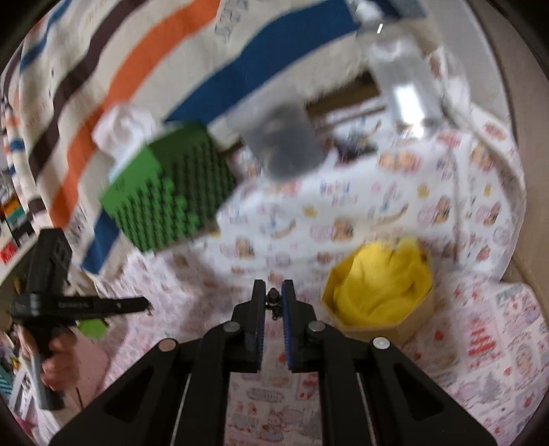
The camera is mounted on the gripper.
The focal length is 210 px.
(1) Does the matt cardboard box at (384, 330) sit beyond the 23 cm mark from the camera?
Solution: No
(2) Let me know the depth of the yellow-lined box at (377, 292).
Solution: Roughly 20.6 cm
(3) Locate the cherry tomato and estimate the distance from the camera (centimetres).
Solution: There isn't a cherry tomato in this view.
